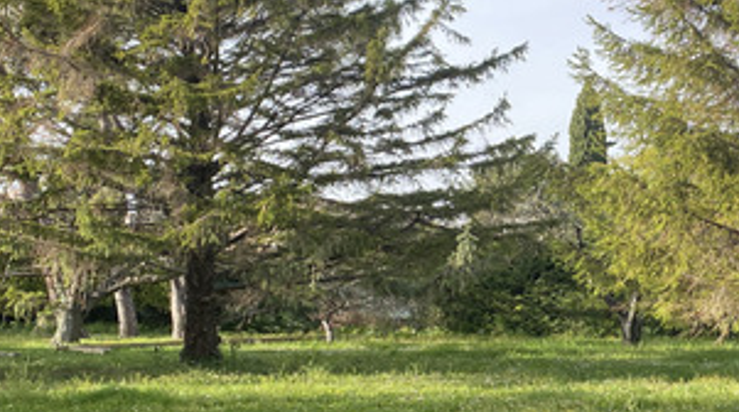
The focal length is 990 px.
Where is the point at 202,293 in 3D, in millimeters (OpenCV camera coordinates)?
(-2533, 1377, 16304)

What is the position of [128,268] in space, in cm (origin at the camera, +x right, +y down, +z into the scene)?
(-368, 100, 1658)

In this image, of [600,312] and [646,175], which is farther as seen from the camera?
[600,312]

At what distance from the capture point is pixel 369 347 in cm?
1982

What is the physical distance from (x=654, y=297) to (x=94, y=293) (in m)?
10.0

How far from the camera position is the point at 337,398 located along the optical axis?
459 inches

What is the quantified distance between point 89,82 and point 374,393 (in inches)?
256

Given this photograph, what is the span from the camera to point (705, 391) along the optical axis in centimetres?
1141

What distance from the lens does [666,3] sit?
27.2 ft

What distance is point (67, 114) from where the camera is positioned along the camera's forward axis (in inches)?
611

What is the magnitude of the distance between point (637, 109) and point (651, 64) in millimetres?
401

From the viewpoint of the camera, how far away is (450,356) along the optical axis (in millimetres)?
17542

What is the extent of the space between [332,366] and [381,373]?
1468 millimetres

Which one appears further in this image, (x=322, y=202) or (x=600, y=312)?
(x=600, y=312)

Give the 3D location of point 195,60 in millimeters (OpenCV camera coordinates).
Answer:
(-2539, -2200, 15731)

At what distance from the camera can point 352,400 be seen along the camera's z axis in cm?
1140

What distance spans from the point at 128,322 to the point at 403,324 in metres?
6.51

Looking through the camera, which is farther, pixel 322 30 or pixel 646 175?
pixel 322 30

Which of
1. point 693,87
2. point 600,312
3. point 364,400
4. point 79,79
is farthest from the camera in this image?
point 600,312

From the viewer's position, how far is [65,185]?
51.1ft

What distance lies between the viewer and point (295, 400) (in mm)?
11504

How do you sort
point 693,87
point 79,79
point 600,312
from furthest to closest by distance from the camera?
point 600,312 > point 79,79 > point 693,87

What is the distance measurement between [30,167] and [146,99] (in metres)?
1.86
